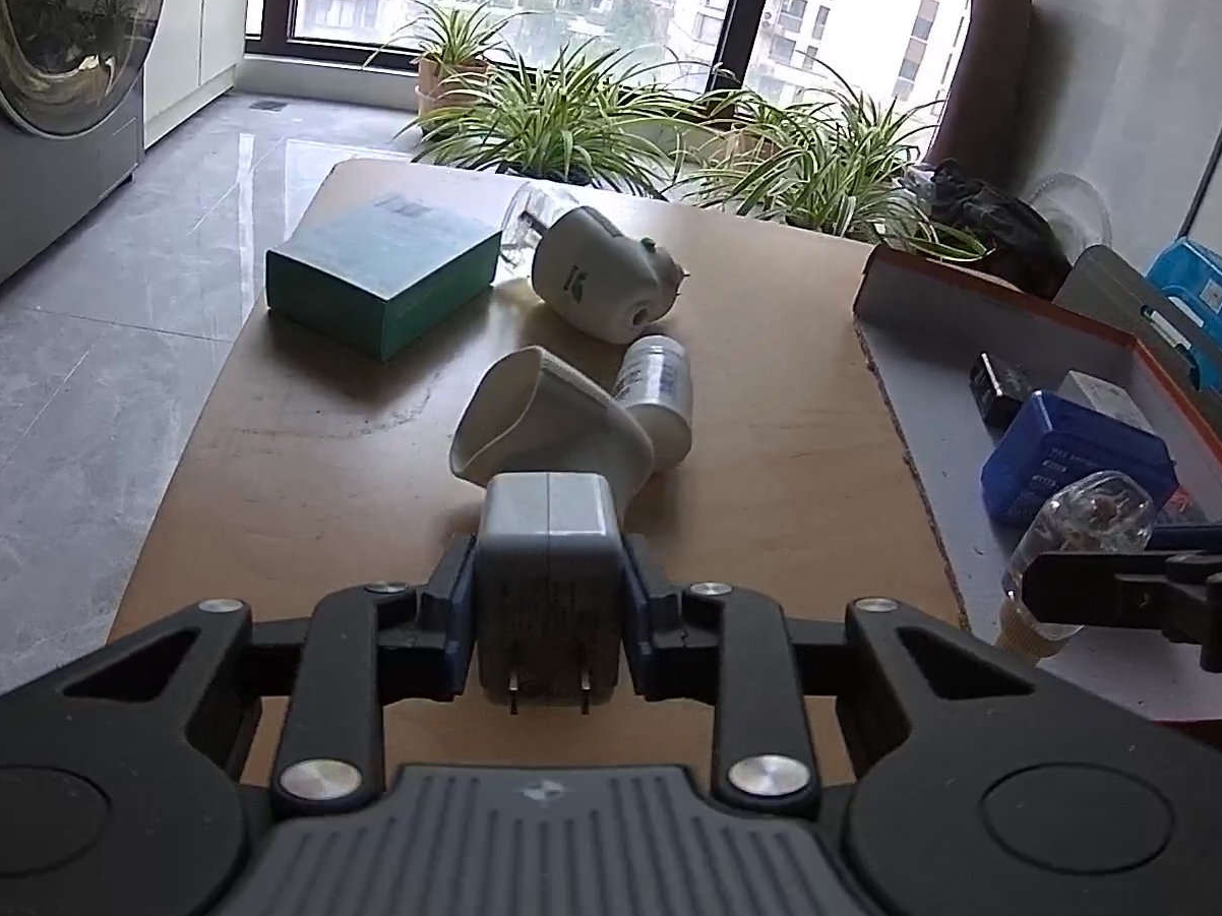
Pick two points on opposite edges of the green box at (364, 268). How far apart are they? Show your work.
Real size ≈ 9.1 cm
Endpoints: (285, 243), (466, 302)
Apparent size = √((466 − 285)² + (302 − 243)²) = 190 px
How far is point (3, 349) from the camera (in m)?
0.807
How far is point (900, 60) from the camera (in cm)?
183.6
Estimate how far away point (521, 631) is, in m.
0.129
